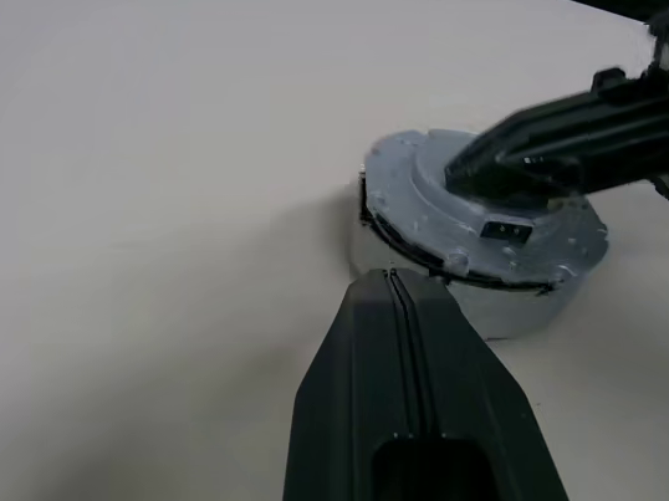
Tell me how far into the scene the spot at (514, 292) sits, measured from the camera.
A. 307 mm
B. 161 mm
B
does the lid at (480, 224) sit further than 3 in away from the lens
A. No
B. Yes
B
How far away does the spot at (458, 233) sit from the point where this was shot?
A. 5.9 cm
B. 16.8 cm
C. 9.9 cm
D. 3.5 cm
B
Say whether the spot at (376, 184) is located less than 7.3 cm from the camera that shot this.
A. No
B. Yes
A
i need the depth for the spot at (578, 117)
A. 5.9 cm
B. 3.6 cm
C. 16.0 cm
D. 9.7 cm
C
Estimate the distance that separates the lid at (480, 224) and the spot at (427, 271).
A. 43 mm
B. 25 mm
B
